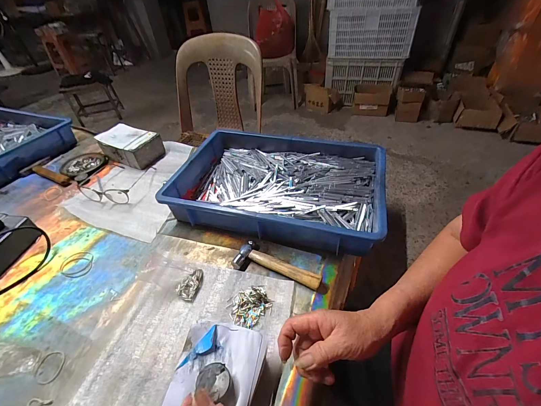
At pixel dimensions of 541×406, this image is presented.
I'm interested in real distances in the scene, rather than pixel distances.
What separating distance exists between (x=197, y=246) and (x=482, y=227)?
0.44 metres

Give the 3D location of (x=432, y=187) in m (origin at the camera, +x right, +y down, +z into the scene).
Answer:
(0.792, -0.074, 1.263)

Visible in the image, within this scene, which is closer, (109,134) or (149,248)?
(149,248)

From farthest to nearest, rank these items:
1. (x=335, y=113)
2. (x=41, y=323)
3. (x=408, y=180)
(x=335, y=113) → (x=408, y=180) → (x=41, y=323)

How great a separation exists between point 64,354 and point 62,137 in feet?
2.11

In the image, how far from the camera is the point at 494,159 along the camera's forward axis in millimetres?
1322

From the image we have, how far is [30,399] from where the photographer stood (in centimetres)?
34.0

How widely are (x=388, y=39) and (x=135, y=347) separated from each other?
5.827 ft

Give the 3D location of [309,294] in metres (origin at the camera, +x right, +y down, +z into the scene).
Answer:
(0.065, 0.149, 0.429)

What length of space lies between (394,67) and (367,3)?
1.336 ft

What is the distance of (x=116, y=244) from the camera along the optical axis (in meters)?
0.52

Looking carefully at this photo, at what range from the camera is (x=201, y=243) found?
514 millimetres

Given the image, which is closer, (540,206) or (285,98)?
(540,206)

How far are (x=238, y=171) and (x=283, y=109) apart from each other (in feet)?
4.80

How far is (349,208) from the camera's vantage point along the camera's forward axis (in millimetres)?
501

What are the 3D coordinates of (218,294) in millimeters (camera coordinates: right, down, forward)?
(-87, 152, 435)

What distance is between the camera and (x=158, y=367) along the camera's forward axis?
357 mm

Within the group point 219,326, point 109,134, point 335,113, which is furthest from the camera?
point 335,113

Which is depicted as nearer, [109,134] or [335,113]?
[109,134]

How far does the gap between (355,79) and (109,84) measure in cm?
176.2

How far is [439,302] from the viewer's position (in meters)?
0.26

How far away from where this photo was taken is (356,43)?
5.051 ft

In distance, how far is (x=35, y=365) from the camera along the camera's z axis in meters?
0.37
